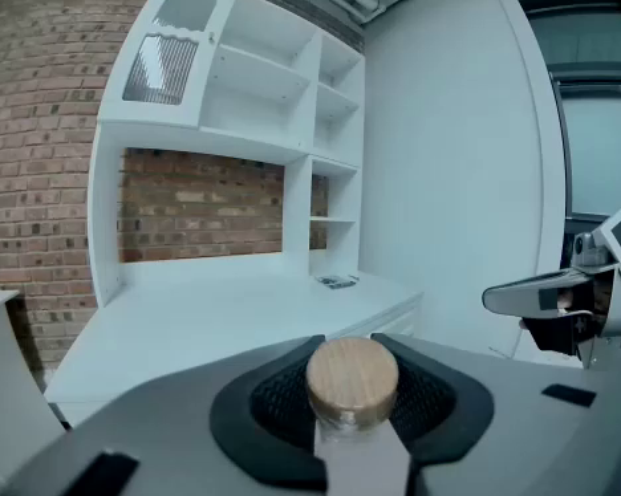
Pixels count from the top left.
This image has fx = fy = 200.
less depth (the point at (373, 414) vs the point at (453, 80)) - The point at (373, 414).
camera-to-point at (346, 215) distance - 96.8 cm.
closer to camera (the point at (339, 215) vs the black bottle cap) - Not in the image.
